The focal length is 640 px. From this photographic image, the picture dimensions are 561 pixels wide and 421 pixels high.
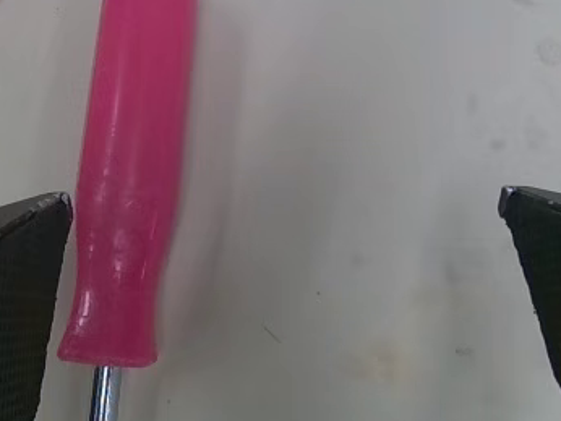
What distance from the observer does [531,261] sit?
0.328 ft

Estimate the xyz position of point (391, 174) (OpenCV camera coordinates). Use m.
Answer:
(0.024, -0.008, 0.143)

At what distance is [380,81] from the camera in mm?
146

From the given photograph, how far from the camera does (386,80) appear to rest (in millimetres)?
147

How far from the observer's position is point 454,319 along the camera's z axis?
13.9cm

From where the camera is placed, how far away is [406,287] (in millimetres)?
140

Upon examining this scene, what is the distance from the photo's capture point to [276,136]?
14.2 cm

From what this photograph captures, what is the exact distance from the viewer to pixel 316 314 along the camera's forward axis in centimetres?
13.7

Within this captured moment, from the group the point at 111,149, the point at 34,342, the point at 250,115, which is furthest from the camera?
the point at 250,115

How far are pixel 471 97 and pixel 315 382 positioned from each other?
0.07 metres

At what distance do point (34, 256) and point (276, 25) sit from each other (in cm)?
8.5

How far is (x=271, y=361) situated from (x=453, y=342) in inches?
1.49

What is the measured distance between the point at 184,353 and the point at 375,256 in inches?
1.77

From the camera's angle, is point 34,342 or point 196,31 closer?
point 34,342

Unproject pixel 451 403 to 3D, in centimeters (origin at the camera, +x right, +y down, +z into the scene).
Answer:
(3.4, 3.8, 13.6)

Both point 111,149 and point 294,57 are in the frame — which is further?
point 294,57

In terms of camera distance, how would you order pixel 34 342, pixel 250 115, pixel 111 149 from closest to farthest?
pixel 34 342 → pixel 111 149 → pixel 250 115

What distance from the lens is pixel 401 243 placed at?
0.14 m

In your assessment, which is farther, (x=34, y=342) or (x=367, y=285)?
(x=367, y=285)

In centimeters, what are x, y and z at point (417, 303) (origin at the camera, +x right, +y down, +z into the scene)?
(2.8, 1.9, 13.9)

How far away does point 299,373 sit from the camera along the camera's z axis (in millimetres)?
135

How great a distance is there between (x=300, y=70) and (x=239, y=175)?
2.8cm
